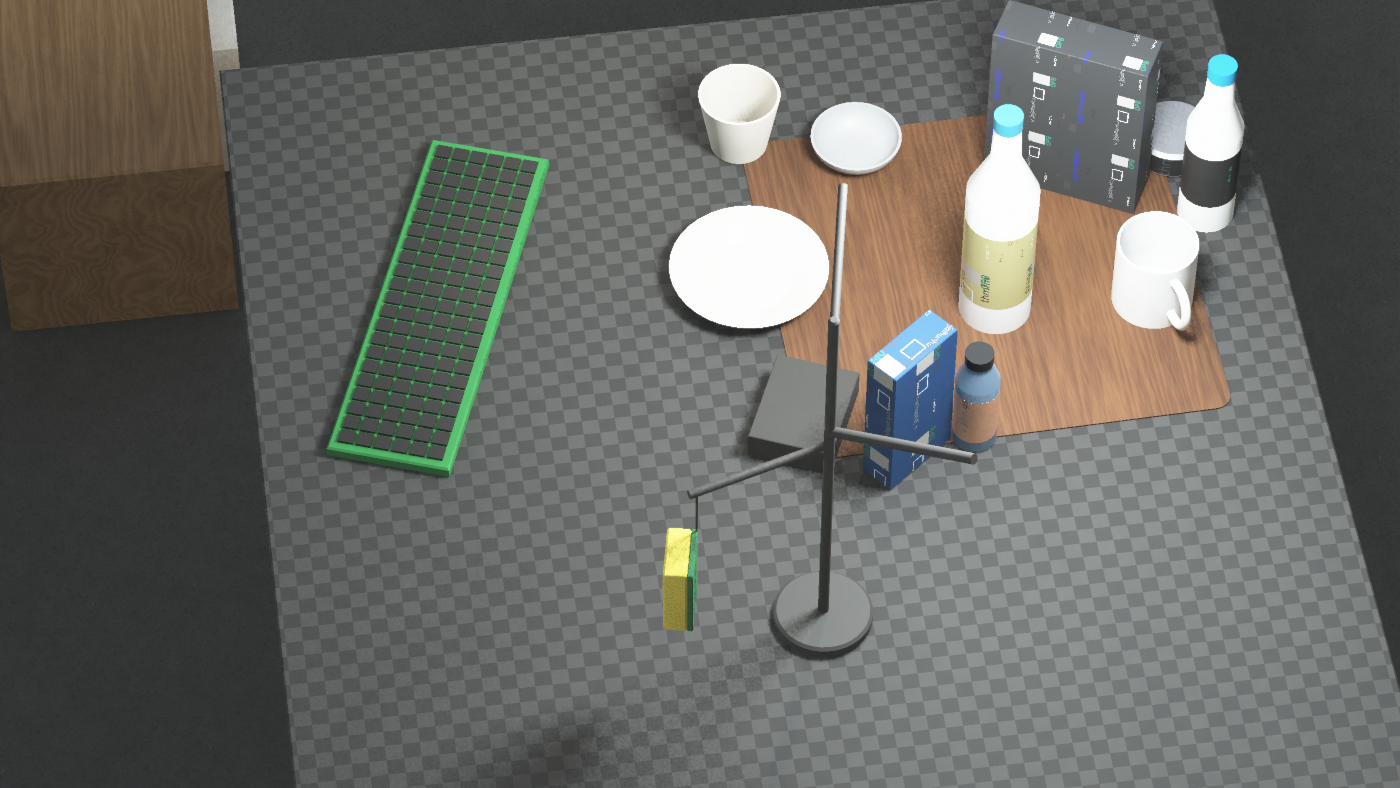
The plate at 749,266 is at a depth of 5.5 metres.
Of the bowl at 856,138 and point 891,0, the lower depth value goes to the bowl at 856,138.
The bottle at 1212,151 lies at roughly 5.4 metres from the camera.
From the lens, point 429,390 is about 5.4 metres away.
